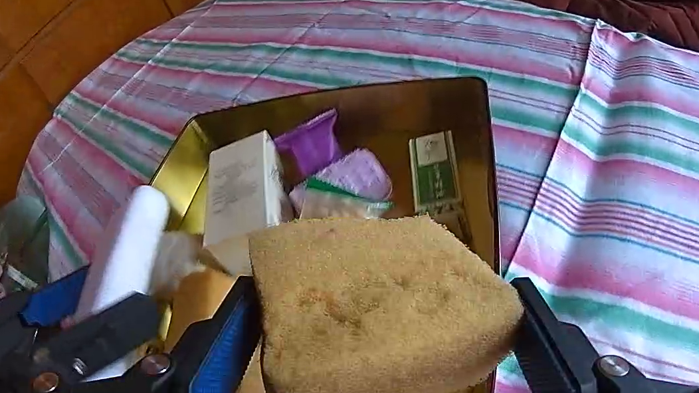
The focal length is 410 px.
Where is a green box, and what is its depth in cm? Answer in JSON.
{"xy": [433, 172], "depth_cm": 26.4}
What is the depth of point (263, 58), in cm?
50.5
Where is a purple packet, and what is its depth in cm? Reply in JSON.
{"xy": [311, 139], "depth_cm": 31.4}
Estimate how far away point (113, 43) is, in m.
0.79
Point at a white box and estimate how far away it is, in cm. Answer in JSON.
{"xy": [244, 191], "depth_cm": 27.0}
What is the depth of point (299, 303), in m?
0.09
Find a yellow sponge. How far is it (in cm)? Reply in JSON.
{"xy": [378, 318], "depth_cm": 9.0}
